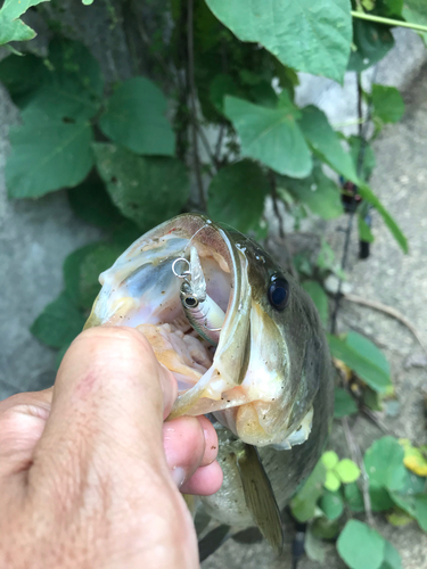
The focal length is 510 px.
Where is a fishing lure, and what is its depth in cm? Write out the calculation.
Location: (198, 299)
Edge pixels: (183, 257), (214, 345)
Span in the image = sqrt((214 - 183)^2 + (345 - 257)^2) = 93 px
Physical span: about 4.0 cm
Depth = focal length * physical span / span in the image = 510 * 4.0 / 93 = 21.9 cm
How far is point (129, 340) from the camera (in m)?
0.174
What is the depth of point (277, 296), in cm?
24.7
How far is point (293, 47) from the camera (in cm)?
26.6
